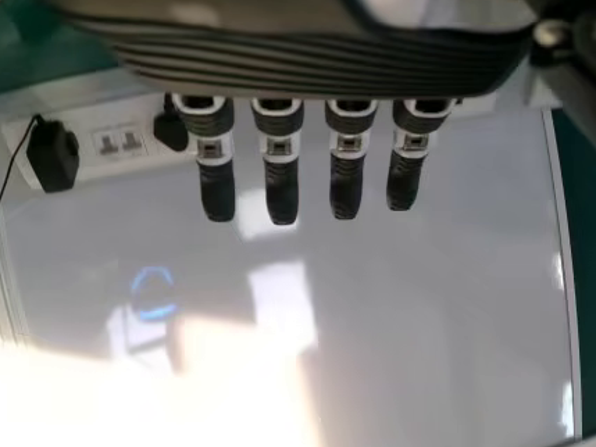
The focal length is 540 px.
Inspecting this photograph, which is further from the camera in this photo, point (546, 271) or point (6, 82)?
point (546, 271)

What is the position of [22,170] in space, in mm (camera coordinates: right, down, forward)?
(-244, -46, 442)

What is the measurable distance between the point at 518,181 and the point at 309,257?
0.811ft

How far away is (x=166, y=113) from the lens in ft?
1.502

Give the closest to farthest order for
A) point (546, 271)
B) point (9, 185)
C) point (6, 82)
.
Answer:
point (6, 82) < point (9, 185) < point (546, 271)

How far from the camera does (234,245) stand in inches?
20.87

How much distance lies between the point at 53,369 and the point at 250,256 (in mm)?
243

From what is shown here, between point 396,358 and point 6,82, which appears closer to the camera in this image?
point 6,82

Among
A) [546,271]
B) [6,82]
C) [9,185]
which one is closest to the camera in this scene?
[6,82]

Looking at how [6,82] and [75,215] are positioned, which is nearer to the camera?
[6,82]

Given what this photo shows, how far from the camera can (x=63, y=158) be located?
1.379 feet

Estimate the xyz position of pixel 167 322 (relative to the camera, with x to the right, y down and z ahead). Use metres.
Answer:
(-0.131, 0.100, 0.530)

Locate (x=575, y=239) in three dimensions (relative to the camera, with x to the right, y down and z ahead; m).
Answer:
(0.326, 0.020, 0.583)

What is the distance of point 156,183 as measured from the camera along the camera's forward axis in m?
0.515

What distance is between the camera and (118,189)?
0.511 m

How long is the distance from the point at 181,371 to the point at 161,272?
104 millimetres

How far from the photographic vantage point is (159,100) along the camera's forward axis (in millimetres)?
451

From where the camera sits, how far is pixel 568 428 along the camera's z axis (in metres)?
0.607

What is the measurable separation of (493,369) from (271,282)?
0.275 metres

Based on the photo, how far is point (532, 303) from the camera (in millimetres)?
581

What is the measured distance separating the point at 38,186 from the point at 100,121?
8.7 centimetres

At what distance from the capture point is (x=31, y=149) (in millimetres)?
403

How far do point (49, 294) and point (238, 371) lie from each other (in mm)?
208
